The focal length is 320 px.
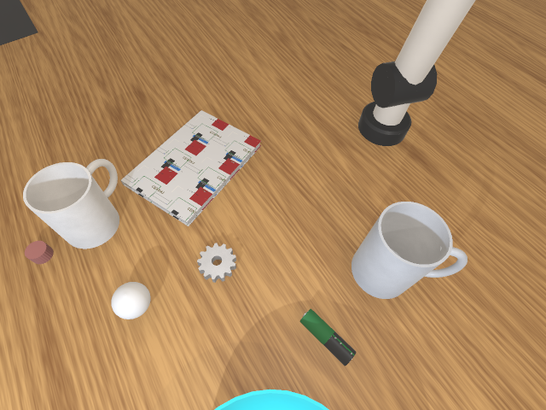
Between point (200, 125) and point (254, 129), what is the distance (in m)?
0.09

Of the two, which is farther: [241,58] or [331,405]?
[241,58]

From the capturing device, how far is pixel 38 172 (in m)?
0.38

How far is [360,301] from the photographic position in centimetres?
41.3

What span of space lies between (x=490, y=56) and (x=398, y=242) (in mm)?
593

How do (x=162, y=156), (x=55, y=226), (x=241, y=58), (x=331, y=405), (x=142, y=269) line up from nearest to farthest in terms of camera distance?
1. (x=331, y=405)
2. (x=55, y=226)
3. (x=142, y=269)
4. (x=162, y=156)
5. (x=241, y=58)

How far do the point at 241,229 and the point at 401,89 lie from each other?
0.31m

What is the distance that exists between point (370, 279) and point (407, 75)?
0.971 ft

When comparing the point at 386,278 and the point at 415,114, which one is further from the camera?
the point at 415,114

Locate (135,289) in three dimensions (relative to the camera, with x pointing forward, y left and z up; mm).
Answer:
(367, 159, -98)

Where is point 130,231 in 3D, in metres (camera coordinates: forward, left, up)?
(0.449, 0.201, -0.038)

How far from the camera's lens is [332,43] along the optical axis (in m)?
0.72

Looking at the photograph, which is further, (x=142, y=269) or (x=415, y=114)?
(x=415, y=114)

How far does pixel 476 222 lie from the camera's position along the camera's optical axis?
19.17 inches

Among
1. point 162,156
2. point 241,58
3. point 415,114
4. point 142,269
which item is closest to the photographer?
point 142,269

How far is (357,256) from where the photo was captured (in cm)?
41.1

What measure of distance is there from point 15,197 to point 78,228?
167 mm

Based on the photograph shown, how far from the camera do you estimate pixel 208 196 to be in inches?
18.62

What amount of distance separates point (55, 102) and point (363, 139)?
0.56 m

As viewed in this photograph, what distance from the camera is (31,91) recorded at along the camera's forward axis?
1.941 feet

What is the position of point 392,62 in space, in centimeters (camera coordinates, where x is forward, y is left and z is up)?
(47.6, -18.0, 21.3)

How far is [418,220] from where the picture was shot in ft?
1.25

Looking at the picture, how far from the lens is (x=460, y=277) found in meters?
0.44
